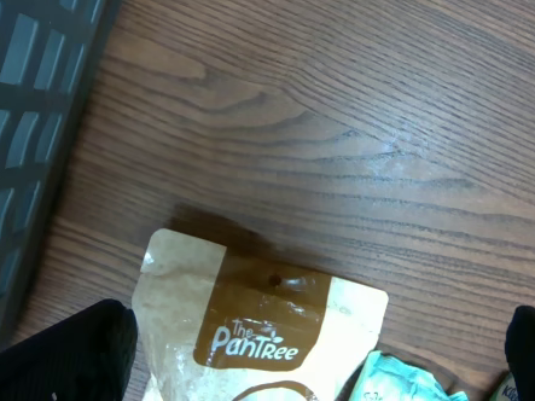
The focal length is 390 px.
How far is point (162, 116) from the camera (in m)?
0.244
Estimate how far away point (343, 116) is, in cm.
25.1
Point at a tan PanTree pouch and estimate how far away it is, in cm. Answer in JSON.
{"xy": [260, 327], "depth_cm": 22.6}
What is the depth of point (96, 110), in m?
0.241
